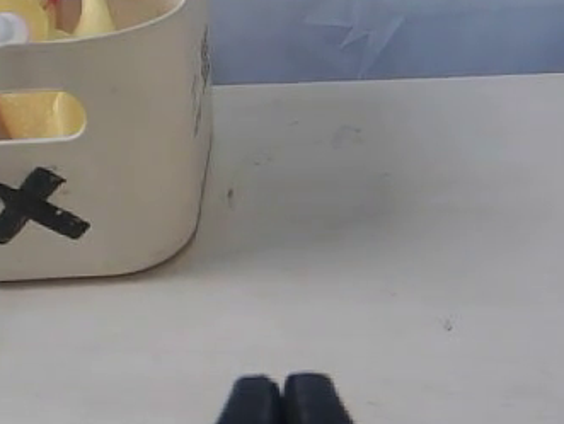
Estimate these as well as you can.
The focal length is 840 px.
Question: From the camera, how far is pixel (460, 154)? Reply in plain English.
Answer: Approximately 57.4 cm.

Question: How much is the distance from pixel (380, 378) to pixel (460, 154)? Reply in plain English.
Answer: Just about 23.1 cm.

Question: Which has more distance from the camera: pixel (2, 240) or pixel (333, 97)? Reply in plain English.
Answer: My answer is pixel (333, 97).

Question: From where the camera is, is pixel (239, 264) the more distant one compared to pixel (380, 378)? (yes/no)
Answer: Yes.

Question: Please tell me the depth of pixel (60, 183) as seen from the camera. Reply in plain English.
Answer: 42.8 cm or so.

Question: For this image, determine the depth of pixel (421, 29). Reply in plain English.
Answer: 77.9 cm or so.

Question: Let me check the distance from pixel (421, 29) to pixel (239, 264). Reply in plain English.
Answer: It comes to 39.3 cm.

